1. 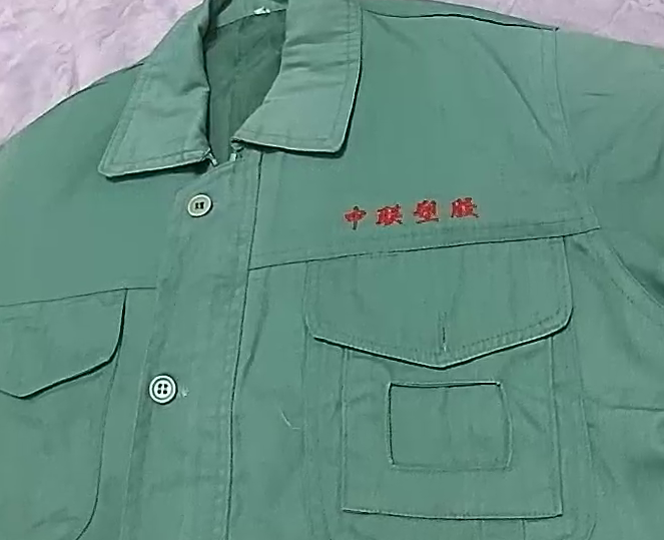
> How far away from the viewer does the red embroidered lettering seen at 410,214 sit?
Its depth is about 32.7 cm.
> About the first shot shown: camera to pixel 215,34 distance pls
Close to 41.9 cm.
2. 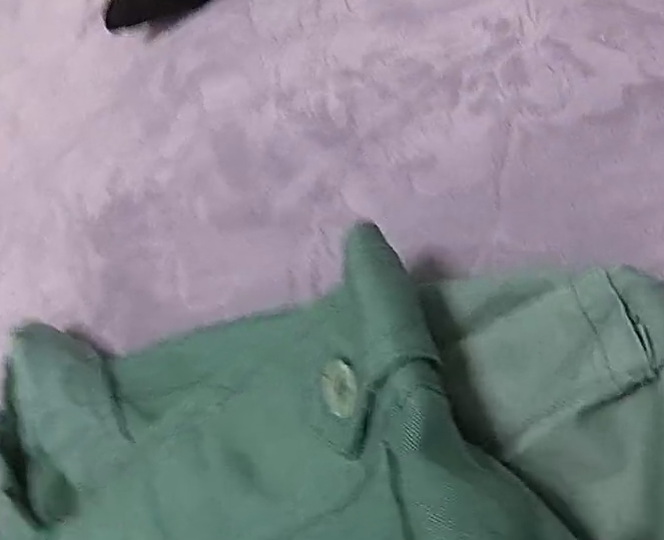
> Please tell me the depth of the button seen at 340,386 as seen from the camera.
I'd estimate 15.9 cm.
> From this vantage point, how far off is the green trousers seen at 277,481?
About 17.1 cm.
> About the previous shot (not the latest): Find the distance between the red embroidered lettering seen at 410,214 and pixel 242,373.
Just about 12.0 cm.
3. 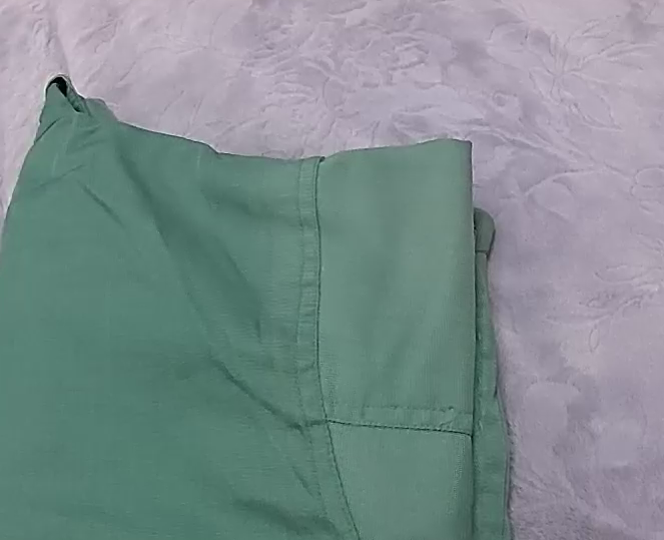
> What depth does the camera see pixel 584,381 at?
Around 23.6 cm.
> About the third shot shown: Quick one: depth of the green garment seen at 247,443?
It's 25.2 cm away.
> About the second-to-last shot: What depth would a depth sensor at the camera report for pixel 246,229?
Roughly 21.7 cm from the viewpoint.
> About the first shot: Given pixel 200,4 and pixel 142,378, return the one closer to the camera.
It looks like pixel 142,378 is nearer.
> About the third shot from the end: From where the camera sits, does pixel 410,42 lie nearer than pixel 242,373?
No.
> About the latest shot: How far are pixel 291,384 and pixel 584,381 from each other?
Just about 12.4 cm.
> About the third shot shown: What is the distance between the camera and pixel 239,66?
It's 36.0 cm away.
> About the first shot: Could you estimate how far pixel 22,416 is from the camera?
Its depth is about 33.9 cm.
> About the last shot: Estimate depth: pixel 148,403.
About 27.3 cm from the camera.
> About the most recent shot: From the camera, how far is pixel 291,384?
Maybe 26.1 cm.
